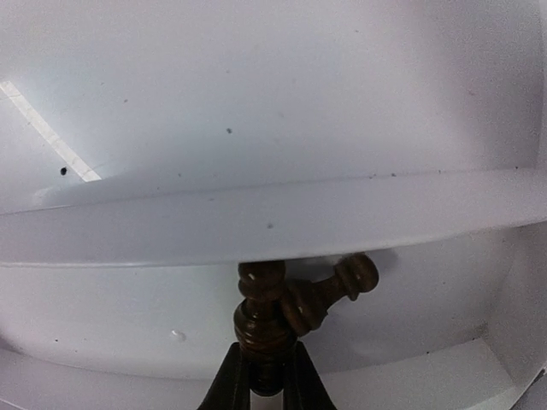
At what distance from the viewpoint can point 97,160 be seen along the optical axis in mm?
70

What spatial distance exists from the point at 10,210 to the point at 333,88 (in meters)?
0.109

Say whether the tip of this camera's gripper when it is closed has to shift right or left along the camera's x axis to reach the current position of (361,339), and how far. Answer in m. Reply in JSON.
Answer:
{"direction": "right", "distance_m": 0.035}

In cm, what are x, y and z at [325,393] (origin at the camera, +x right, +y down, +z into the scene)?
(1.5, 4.7, 6.2)

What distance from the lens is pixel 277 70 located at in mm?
63

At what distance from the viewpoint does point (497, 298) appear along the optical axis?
9.2cm

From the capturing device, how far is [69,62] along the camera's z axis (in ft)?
0.194

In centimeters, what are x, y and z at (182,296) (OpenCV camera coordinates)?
(-2.6, 2.9, 8.6)

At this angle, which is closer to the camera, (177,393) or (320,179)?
(320,179)

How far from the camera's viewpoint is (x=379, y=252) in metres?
0.081

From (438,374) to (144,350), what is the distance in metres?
0.120

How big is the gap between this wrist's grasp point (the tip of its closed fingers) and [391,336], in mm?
47

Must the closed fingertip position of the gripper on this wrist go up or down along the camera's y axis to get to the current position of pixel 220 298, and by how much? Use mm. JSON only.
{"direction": "up", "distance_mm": 23}

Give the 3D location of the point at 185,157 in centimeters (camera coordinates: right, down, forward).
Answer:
(-2.0, -1.2, 7.0)

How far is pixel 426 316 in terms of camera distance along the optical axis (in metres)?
0.092

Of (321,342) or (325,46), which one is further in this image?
(321,342)

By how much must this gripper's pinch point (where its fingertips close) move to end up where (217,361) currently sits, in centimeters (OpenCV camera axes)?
(-1.8, 0.7, 0.5)

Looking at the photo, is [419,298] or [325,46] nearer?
[325,46]

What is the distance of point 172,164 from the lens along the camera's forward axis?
0.232 ft

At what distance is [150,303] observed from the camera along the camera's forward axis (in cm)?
8.8

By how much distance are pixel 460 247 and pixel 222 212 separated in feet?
0.252

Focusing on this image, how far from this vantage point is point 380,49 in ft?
0.197

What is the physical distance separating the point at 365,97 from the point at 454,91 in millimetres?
27

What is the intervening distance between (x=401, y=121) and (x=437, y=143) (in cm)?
1.3

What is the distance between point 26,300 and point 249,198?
10.8cm
